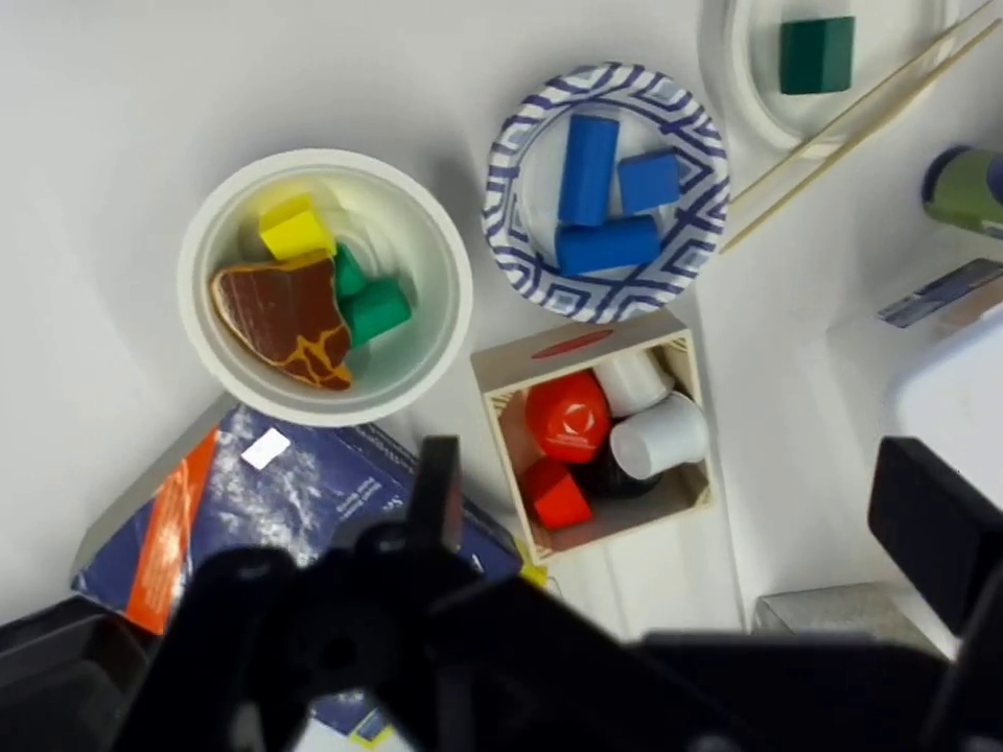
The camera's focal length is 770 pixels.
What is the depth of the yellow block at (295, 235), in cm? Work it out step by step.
Physical size ≈ 3.3 cm
Edges: (270, 251), (321, 220)
Size in the image = sqrt((321 - 270)^2 + (251 - 220)^2) = 60 px
Distance from the camera = focal length * physical size / size in the image = 770 * 3.3 / 60 = 42.4 cm
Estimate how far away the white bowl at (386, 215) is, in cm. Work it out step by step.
Physical size ≈ 15.6 cm
Edges: (178, 287), (471, 287)
Size in the image = 471 - 178 = 293 px
Distance from the camera = focal length * physical size / size in the image = 770 * 15.6 / 293 = 41.0 cm
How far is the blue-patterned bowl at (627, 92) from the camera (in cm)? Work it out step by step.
Physical size ≈ 14.8 cm
Edges: (592, 321), (621, 64)
Size in the image = sqrt((621 - 592)^2 + (321 - 64)^2) = 259 px
Distance from the camera = focal length * physical size / size in the image = 770 * 14.8 / 259 = 44.0 cm
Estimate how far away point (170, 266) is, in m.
0.452
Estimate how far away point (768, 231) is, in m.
0.522
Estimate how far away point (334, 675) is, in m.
0.115
